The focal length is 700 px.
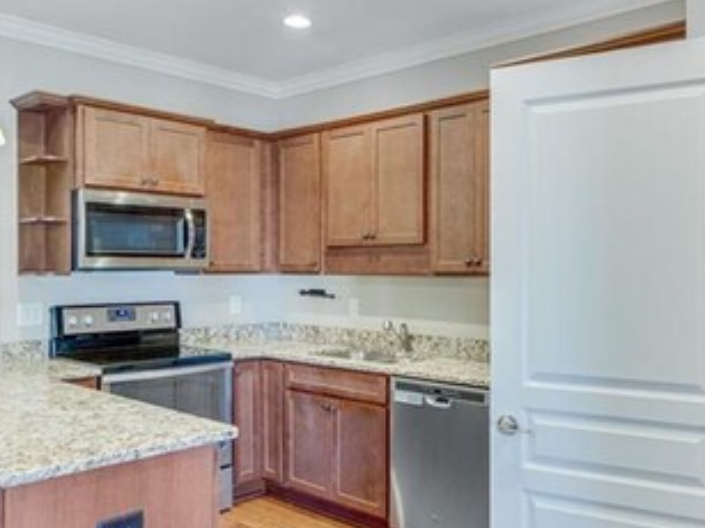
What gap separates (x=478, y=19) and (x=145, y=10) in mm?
1790

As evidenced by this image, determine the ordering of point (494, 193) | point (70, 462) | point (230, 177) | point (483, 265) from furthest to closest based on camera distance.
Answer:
point (230, 177), point (483, 265), point (494, 193), point (70, 462)

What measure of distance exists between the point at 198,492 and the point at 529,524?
1.05 metres

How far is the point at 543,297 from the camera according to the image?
2.15 meters

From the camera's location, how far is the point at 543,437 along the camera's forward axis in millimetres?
2151

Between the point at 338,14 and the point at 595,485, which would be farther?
the point at 338,14

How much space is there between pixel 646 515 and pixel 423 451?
1677 millimetres

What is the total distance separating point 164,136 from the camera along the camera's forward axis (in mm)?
4331

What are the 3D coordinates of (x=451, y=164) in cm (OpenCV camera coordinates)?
(56, -56, 381)

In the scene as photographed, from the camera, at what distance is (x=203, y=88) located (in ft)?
16.3

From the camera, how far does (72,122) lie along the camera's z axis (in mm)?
4018

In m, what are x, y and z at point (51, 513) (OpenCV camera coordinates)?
(-0.79, 0.66, 1.96)

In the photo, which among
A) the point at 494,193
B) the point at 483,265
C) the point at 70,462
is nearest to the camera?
the point at 70,462

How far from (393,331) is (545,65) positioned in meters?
2.58

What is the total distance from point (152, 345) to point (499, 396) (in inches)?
113

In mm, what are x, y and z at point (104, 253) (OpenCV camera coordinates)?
(-1358, -61, 4039)

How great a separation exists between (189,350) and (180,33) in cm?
192

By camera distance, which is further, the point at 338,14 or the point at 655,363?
the point at 338,14

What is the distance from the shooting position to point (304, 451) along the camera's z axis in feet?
13.9

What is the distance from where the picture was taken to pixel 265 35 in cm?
420

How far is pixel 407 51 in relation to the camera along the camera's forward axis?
14.4ft

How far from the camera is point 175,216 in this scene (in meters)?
4.35

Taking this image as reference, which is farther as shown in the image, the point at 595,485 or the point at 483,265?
the point at 483,265
